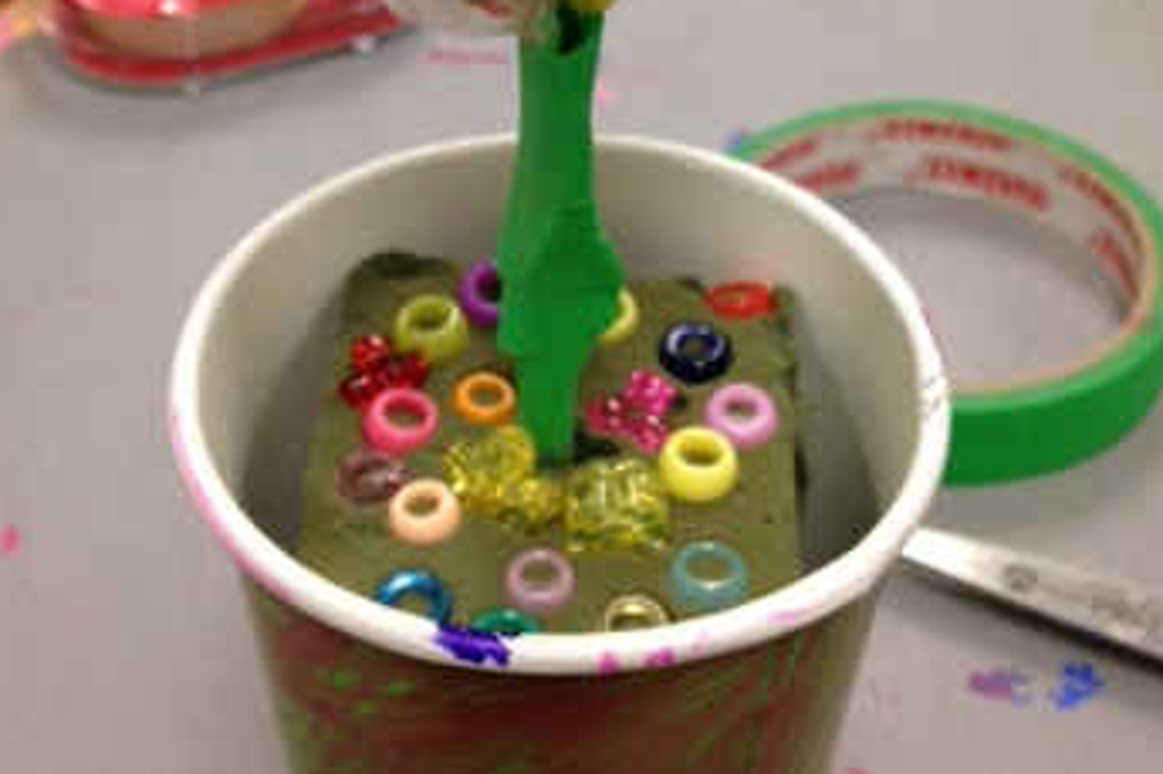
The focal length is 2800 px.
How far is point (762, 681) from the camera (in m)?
0.31
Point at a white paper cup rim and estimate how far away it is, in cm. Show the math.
Pixel: (556, 647)
Opposite edges: (170, 417), (941, 457)
Size in pixels = √((941 − 170)² + (457 − 417)²) = 772 px
Actual size ≈ 8.5 cm
Distance = focal length × actual size ÷ size in pixels = 2800 × 8.5 ÷ 772 = 30.8 cm
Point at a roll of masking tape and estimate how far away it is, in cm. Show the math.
Pixel: (1046, 204)
Opposite edges: (873, 103), (1144, 414)
Size in pixels = √((1144 − 873)² + (414 − 103)²) = 413 px
Actual size ≈ 6.9 cm
Distance = focal length × actual size ÷ size in pixels = 2800 × 6.9 ÷ 413 = 46.8 cm
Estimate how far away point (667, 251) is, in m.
0.38
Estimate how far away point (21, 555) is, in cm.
41.3
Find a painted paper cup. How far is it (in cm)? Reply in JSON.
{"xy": [559, 755], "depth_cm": 31.1}
